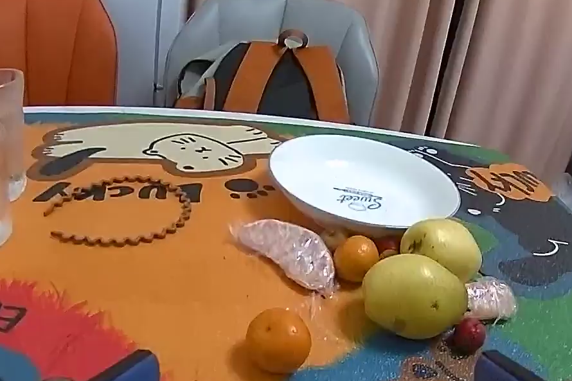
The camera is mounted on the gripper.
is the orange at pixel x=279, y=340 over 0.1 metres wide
No
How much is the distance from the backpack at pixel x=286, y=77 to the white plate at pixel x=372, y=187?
0.492 metres
